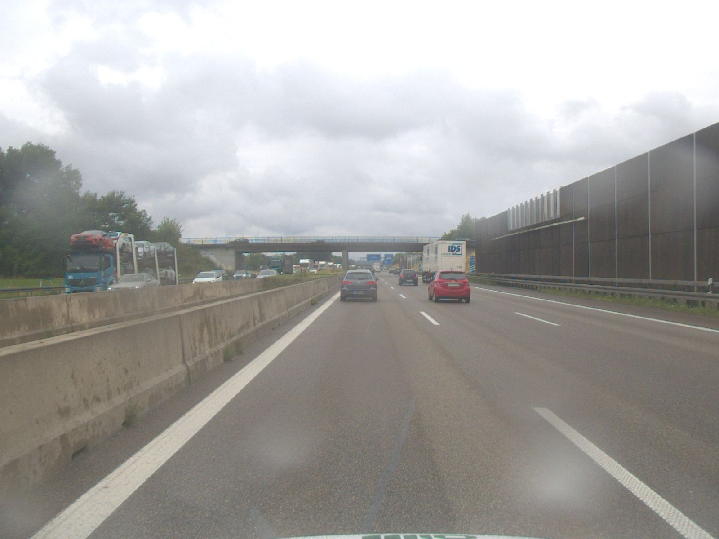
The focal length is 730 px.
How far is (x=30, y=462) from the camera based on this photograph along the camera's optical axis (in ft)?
16.2

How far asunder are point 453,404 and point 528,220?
192 ft

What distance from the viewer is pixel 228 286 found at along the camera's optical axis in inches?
1298

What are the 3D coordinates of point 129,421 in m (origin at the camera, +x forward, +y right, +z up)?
(6.96, -2.19, -1.37)

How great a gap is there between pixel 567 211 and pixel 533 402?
44622 millimetres

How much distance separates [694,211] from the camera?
102 ft

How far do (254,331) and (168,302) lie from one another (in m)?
9.27

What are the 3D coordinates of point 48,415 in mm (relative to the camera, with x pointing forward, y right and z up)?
(5362, -2262, -1014)

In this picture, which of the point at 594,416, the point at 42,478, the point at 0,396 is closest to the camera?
the point at 0,396

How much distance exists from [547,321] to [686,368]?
1003 centimetres

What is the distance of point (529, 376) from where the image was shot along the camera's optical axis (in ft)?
34.1

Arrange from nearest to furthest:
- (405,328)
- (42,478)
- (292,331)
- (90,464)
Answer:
(42,478), (90,464), (292,331), (405,328)

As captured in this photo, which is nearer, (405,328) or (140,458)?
(140,458)

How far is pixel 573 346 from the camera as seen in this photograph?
1454 centimetres

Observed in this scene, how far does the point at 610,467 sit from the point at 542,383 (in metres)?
4.14

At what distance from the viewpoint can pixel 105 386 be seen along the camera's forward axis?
6565 millimetres

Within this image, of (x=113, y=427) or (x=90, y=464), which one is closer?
(x=90, y=464)

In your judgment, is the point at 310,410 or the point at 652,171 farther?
the point at 652,171

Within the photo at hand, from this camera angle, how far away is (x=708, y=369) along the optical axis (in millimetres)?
11252

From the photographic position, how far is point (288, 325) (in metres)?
19.0

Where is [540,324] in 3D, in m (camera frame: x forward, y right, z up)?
(19.87, 5.00, -1.44)

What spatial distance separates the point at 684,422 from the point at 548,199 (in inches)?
2032

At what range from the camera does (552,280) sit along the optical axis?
164 ft
